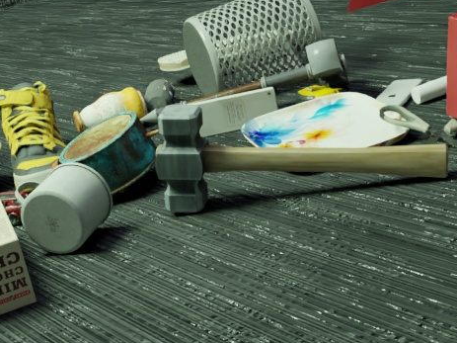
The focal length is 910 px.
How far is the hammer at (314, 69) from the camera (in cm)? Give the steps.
Edges: (191, 100), (344, 71)
Actual size across the view ≈ 23.1 cm
Size in the image = √((344 − 191)² + (100 − 71)²) = 156 px
Depth = focal length × actual size ÷ size in the image = 910 × 23.1 ÷ 156 = 134.8 cm
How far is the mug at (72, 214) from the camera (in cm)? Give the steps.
Edges: (98, 173), (35, 243)
Actual size across the view ≈ 10.6 cm
Size in the image = √((98 − 35)² + (243 − 173)²) = 94 px
Depth = focal length × actual size ÷ size in the image = 910 × 10.6 ÷ 94 = 102.6 cm
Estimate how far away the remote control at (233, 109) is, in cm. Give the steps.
Edges: (202, 119), (277, 103)
Actual size across the view ≈ 11.0 cm
Size in the image = √((277 − 202)² + (119 − 103)²) = 77 px
Depth = focal length × actual size ÷ size in the image = 910 × 11.0 ÷ 77 = 130.0 cm
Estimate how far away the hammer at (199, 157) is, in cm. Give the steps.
Edges: (165, 188), (447, 148)
Actual size across the view ≈ 31.8 cm
Size in the image = √((447 − 165)² + (188 − 148)²) = 285 px
Depth = focal length × actual size ÷ size in the image = 910 × 31.8 ÷ 285 = 101.5 cm
